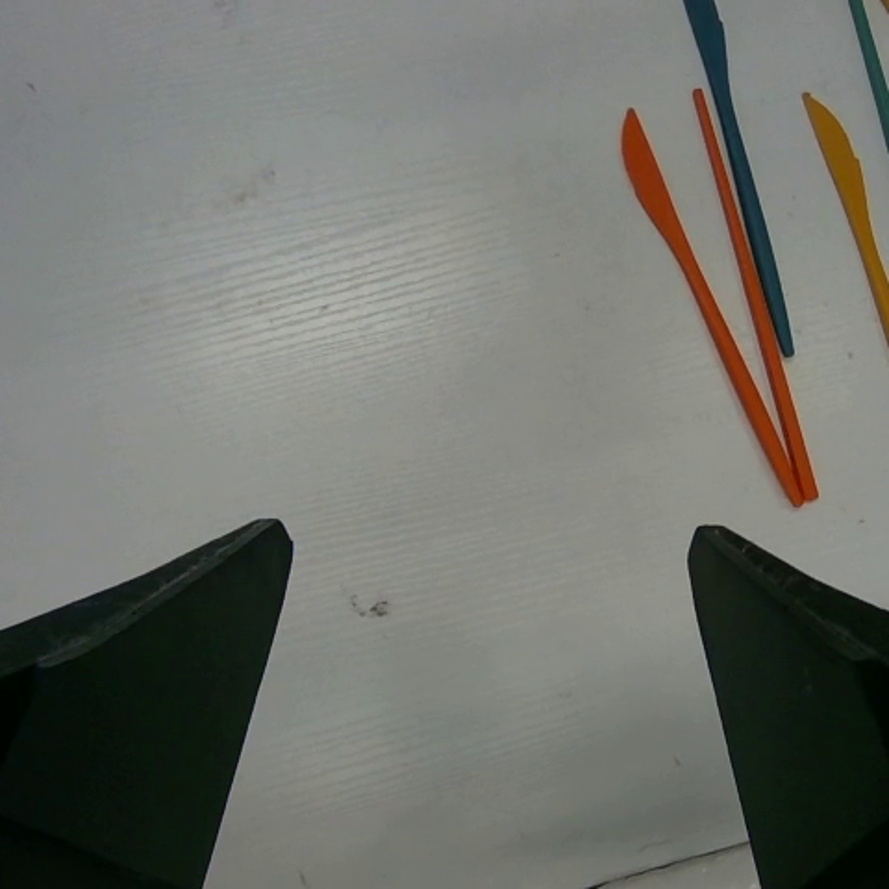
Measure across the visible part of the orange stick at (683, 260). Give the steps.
Physical span: about 17.6 cm
Endpoints: (623, 124), (788, 497)
Span in pixels = sqrt((788 - 623)^2 + (497 - 124)^2) = 408 px
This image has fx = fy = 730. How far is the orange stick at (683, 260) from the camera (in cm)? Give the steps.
Distance = focal length * physical span / span in pixels = 730 * 17.6 / 408 = 31.5 cm
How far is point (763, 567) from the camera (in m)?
0.12
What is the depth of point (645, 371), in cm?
31.0
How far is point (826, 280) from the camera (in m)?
0.32
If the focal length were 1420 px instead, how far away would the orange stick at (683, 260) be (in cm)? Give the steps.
Distance = focal length * physical span / span in pixels = 1420 * 17.6 / 408 = 61.3 cm
